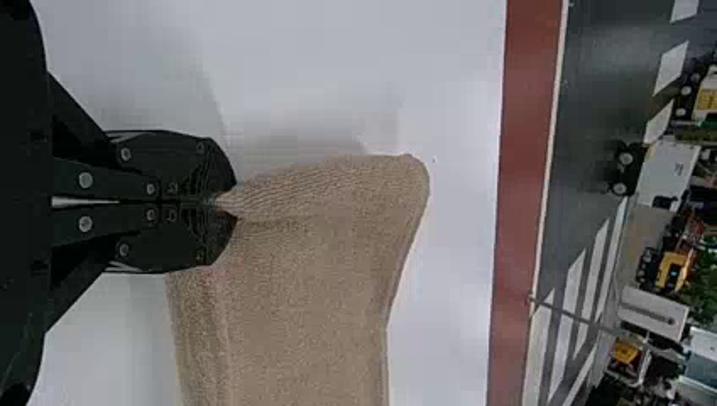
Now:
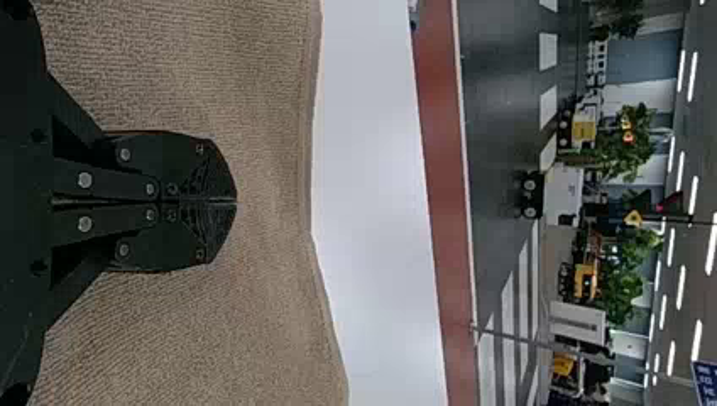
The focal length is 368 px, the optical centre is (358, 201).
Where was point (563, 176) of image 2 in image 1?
[672, 152]
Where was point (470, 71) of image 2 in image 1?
[578, 22]
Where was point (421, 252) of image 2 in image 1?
[481, 230]
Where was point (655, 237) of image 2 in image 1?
out of view
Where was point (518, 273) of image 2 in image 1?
[592, 251]
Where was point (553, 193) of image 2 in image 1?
[654, 171]
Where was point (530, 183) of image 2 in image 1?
[626, 156]
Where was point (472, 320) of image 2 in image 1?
[531, 291]
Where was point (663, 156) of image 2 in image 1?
out of view
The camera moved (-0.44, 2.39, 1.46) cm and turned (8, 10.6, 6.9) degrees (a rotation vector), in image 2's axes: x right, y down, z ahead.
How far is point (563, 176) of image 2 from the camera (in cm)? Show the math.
Same point in image 1: (672, 152)
Lens distortion: small
Corrected for the turn = (672, 152) rotated by (-8, -10.6, -6.9) degrees = (562, 178)
Shift in y = 178 - 176 = 2 px, too small to triangulate
Depth: about 457.3 cm
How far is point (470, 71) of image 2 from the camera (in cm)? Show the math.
Same point in image 1: (578, 22)
Lens distortion: small
Corrected for the turn = (578, 22) rotated by (-8, -10.6, -6.9) degrees = (468, 75)
Shift in y = 75 - 71 = 4 px, too small to triangulate
Depth: about 305.3 cm
